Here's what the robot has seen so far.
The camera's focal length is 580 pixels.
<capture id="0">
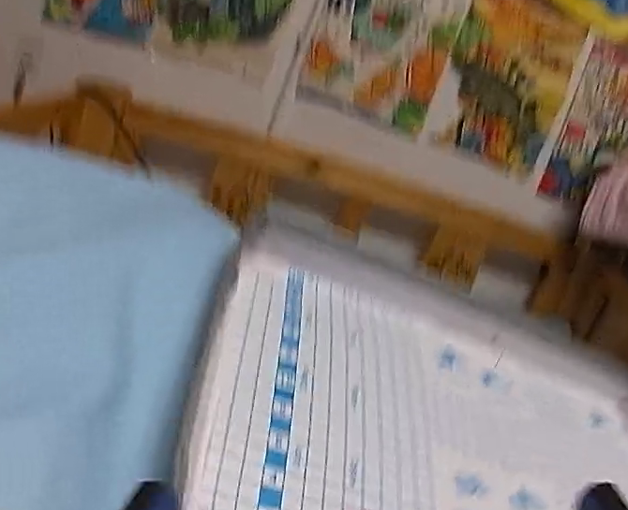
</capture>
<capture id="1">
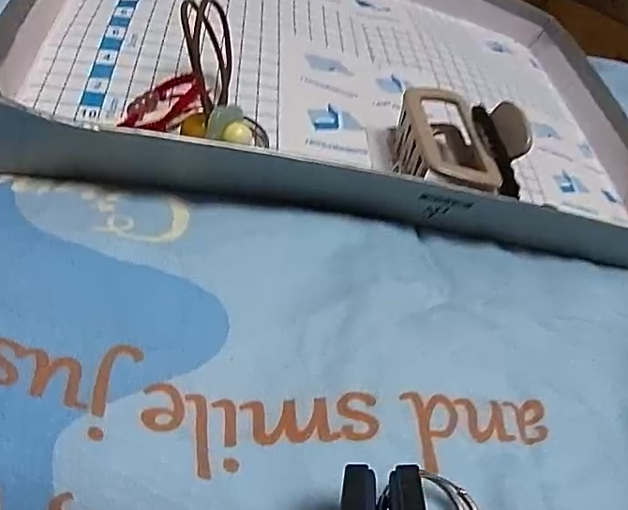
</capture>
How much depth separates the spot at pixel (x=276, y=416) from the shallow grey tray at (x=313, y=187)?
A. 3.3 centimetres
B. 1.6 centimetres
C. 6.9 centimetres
C
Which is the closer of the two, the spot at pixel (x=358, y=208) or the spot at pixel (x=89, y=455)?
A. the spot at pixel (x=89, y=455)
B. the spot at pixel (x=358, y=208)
A
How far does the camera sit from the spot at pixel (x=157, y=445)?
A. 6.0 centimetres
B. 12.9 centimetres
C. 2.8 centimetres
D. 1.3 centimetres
B
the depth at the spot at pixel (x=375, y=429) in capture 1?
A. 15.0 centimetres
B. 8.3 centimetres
A
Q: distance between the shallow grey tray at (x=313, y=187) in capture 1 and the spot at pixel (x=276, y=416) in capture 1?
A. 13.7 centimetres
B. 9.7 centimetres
B
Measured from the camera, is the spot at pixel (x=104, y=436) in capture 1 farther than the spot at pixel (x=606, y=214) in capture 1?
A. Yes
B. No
B
